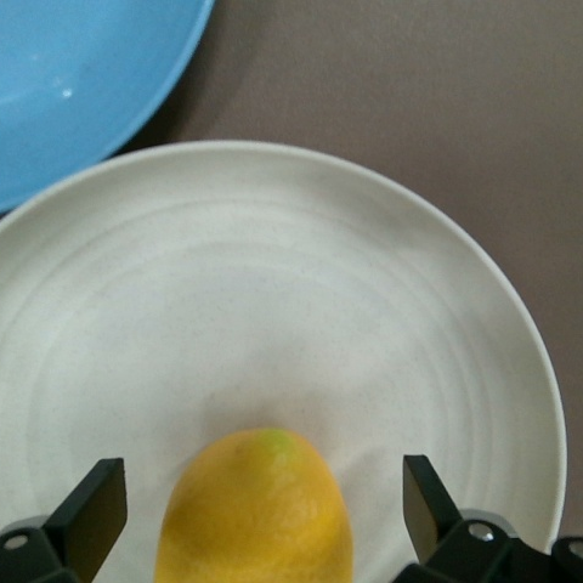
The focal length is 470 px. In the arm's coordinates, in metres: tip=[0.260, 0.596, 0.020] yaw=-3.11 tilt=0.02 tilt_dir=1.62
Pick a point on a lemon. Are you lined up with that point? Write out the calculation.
Lemon: at (256, 513)
Where the gripper would land: (264, 464)
Error right in the image ≈ -0.001 m
Error up in the image ≈ 0.001 m
Image right, in the arm's axes = (cos(yaw), sin(yaw)) = (cos(-3.11), sin(-3.11)) = (-1.000, -0.032)
Image up, in the arm's axes = (-sin(yaw), cos(yaw)) = (0.032, -1.000)
Move = error right × image right + error up × image up = -0.001 × (-1.000, -0.032) + 0.001 × (0.032, -1.000) = (0.001, -0.001) m
New position = tip + move = (0.260, 0.596) + (0.001, -0.001) = (0.261, 0.595) m
Length of the move = √(0.001² + (-0.001)²) = 0.001 m
Lined up (within 0.02 m)? 0.001 < 0.02, so yes
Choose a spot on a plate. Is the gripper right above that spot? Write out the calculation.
Plate: at (188, 294)
Where the gripper would land: (264, 464)
Error right in the image ≈ -0.027 m
Error up in the image ≈ 0.058 m
Image right, in the arm's axes = (cos(yaw), sin(yaw)) = (cos(-3.11), sin(-3.11)) = (-1.000, -0.032)
Image up, in the arm's axes = (-sin(yaw), cos(yaw)) = (0.032, -1.000)
Move = error right × image right + error up × image up = -0.027 × (-1.000, -0.032) + 0.058 × (0.032, -1.000) = (0.029, -0.057) m
New position = tip + move = (0.260, 0.596) + (0.029, -0.057) = (0.289, 0.539) m
Length of the move = √(0.029² + (-0.057)²) = 0.064 m
Lined up (within 0.02 m)? 0.064 ≥ 0.02, so no
